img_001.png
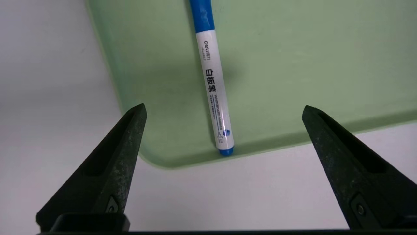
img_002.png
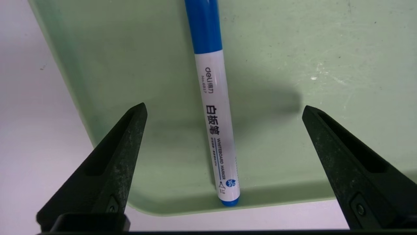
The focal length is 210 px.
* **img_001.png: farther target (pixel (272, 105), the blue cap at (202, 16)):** Pixel (272, 105)
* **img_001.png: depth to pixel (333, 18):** 172 mm
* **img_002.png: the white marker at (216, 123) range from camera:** 122 mm
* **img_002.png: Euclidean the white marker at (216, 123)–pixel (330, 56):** 77 mm
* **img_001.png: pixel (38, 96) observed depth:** 183 mm
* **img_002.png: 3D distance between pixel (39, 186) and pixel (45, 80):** 91 mm
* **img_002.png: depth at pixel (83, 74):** 128 mm
